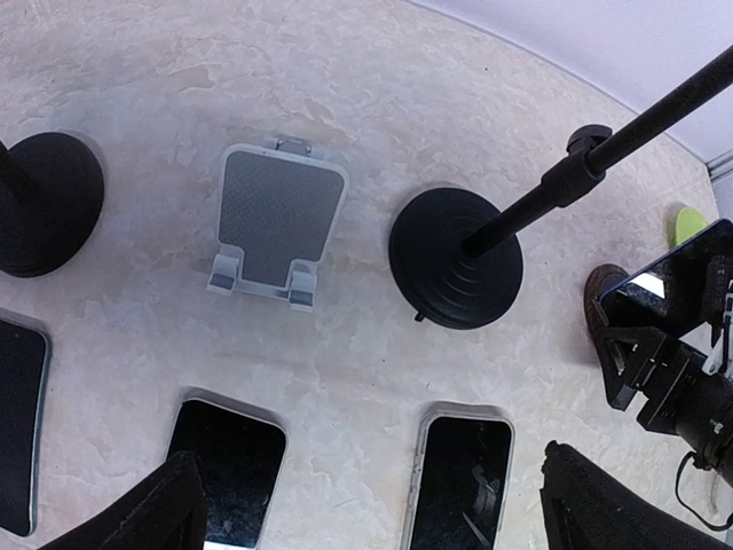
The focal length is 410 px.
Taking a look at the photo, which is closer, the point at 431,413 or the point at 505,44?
the point at 431,413

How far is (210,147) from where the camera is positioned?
0.917 feet

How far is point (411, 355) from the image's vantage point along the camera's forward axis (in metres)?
0.280

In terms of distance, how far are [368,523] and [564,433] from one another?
0.181 metres

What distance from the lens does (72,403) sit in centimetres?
20.5

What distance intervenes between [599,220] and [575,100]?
0.171 meters

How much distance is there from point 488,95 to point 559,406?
30.9 centimetres

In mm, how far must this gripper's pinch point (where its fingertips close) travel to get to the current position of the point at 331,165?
143

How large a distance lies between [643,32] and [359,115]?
415mm

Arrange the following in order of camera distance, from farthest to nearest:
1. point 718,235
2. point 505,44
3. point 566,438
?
point 505,44 → point 566,438 → point 718,235

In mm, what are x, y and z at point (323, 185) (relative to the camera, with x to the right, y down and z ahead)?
(-22, -45, 197)

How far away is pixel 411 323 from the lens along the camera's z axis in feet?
0.942

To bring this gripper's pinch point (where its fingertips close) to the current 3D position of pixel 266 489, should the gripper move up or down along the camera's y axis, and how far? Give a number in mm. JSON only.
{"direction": "down", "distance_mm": 81}

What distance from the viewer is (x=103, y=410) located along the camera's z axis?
21.1cm

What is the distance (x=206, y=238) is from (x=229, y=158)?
0.312ft

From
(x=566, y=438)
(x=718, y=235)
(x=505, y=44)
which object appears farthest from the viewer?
(x=505, y=44)

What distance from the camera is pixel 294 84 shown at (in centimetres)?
31.6

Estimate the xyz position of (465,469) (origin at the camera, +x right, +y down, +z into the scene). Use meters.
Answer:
(0.069, 0.136, 0.258)

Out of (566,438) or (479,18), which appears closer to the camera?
(566,438)

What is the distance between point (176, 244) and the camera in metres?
0.254

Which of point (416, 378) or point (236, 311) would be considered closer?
point (236, 311)

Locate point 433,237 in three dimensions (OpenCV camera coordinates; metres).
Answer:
(0.048, -0.028, 0.294)

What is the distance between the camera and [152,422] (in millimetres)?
219

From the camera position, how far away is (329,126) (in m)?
0.313

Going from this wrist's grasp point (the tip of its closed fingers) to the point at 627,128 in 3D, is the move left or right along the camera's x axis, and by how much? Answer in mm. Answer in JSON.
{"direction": "right", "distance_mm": 115}

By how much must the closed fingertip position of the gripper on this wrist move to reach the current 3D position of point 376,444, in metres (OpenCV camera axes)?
(0.004, 0.062, 0.162)

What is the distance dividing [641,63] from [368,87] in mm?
418
